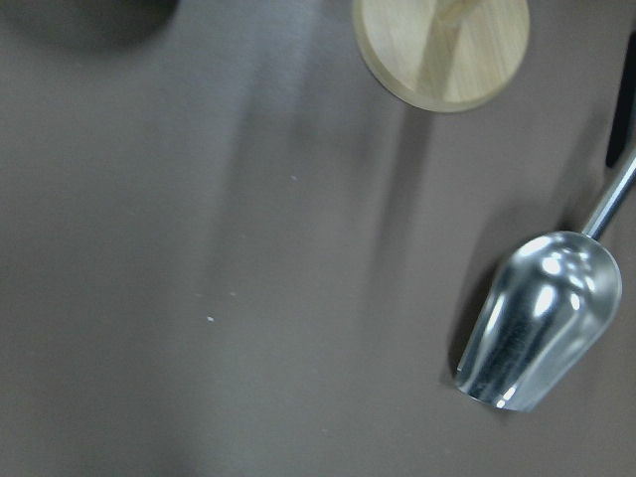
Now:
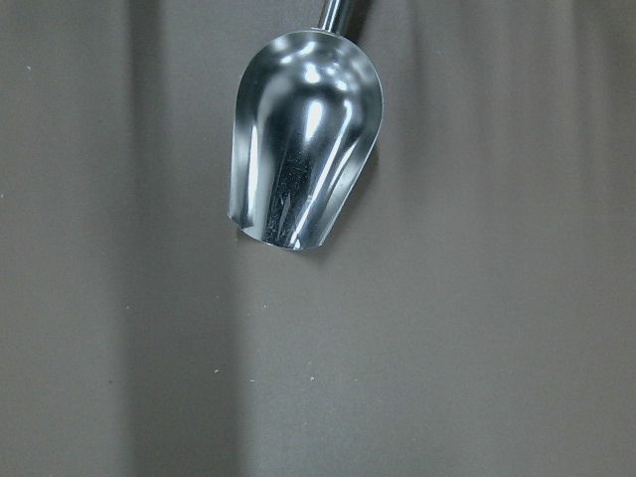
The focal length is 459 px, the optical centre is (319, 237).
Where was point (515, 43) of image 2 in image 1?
out of view
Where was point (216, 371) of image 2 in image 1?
out of view
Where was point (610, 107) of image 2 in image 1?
out of view
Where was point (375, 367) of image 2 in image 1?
out of view
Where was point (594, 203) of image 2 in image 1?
out of view
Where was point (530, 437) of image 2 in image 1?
out of view
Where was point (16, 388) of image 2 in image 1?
out of view
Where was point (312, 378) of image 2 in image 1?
out of view
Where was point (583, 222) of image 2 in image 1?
out of view
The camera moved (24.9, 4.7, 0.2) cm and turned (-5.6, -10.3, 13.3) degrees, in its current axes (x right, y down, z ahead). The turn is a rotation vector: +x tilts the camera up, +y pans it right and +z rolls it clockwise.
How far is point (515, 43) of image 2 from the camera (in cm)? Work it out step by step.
Same point in image 1: out of view, so can't triangulate
Depth ≈ 33.7 cm
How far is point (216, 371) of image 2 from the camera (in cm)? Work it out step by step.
Same point in image 1: out of view, so can't triangulate
Depth ≈ 34.3 cm
